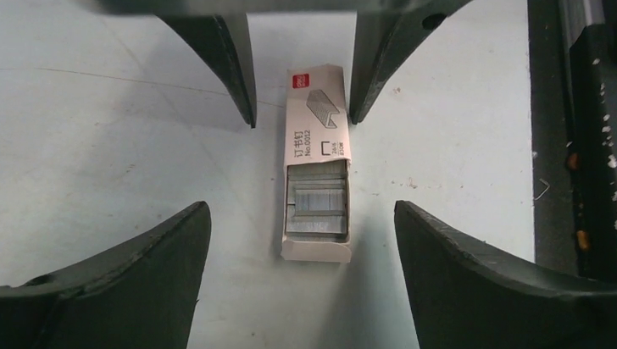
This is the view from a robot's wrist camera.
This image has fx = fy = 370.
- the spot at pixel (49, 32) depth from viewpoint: 23.2 cm
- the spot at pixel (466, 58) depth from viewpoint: 21.1 cm
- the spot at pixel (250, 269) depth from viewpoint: 15.8 cm
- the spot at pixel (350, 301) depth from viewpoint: 15.1 cm
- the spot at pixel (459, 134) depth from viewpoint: 18.7 cm
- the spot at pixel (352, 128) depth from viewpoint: 19.1 cm
